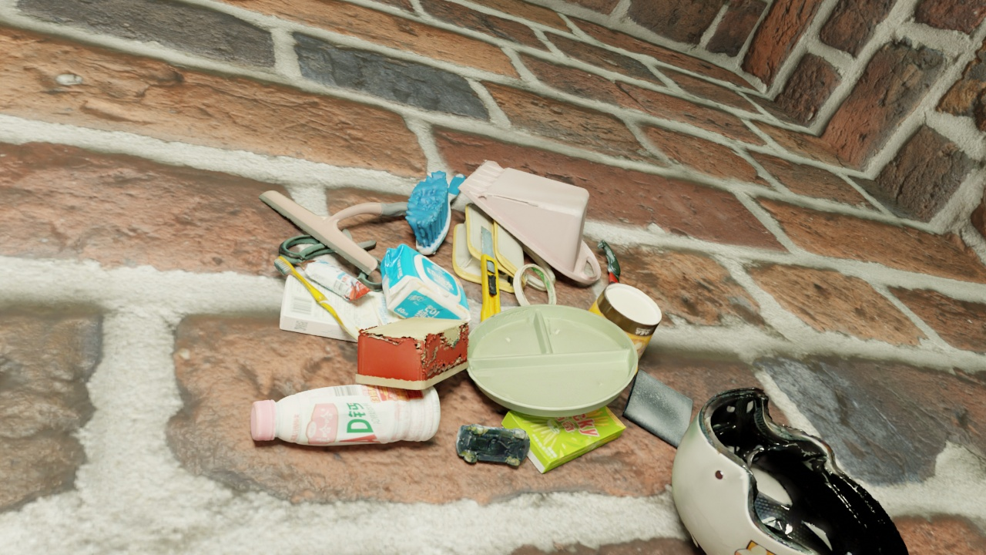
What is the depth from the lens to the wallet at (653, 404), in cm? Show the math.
Edges: (630, 391), (688, 425)
Physical size across the line of sight ≈ 9.9 cm
Apparent size = √((688 − 630)² + (425 − 391)²) = 67 px
Focal length ≈ 710 px
Distance from the camera = focal length × physical size / apparent size = 710 × 9.9 / 67 = 104.9 cm
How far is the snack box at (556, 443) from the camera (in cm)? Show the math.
Edges: (502, 426), (621, 422)
Physical size across the line of sight ≈ 15.4 cm
Apparent size = √((621 − 502)² + (426 − 422)²) = 119 px
Distance from the camera = focal length × physical size / apparent size = 710 × 15.4 / 119 = 91.9 cm
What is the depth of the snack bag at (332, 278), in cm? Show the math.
Edges: (305, 263), (364, 295)
Physical size across the line of sight ≈ 8.9 cm
Apparent size = √((364 − 305)² + (295 − 263)²) = 67 px
Distance from the camera = focal length × physical size / apparent size = 710 × 8.9 / 67 = 94.3 cm
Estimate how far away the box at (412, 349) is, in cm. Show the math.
Edges: (357, 351), (466, 356)
Physical size across the line of sight ≈ 12.9 cm
Apparent size = √((466 − 357)² + (356 − 351)²) = 109 px
Distance from the camera = focal length × physical size / apparent size = 710 × 12.9 / 109 = 84.0 cm
